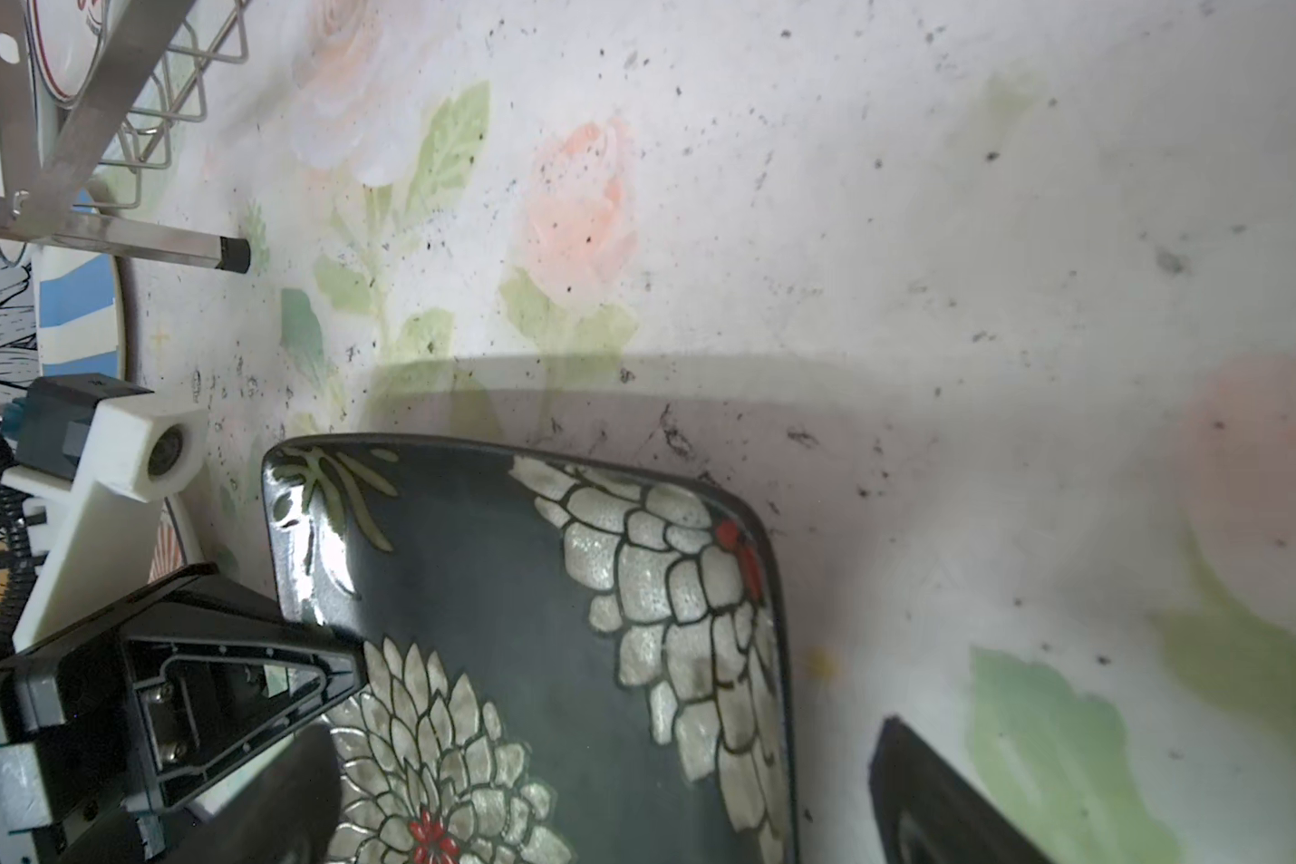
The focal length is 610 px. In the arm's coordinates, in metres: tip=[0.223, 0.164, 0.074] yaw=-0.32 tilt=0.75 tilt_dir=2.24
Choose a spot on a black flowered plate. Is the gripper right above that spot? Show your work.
Black flowered plate: at (563, 737)
Where the gripper would land: (722, 654)
Error right in the picture: about -0.049 m
Error up in the picture: about -0.038 m
Picture right, in the arm's axes = (cos(yaw), sin(yaw)) = (cos(-0.32), sin(-0.32)) = (0.949, -0.315)
Picture up, in the arm's axes = (-sin(yaw), cos(yaw)) = (0.315, 0.949)
Move = error right * picture right + error up * picture up = -0.049 * (0.949, -0.315) + (-0.038) * (0.315, 0.949) = (-0.058, -0.021) m
Goal = tip + move = (0.223, 0.164) + (-0.058, -0.021) = (0.165, 0.143) m
Length of the move = sqrt((-0.058)^2 + (-0.021)^2) = 0.062 m
Lined up (within 0.02 m)? 0.062 >= 0.02, so no
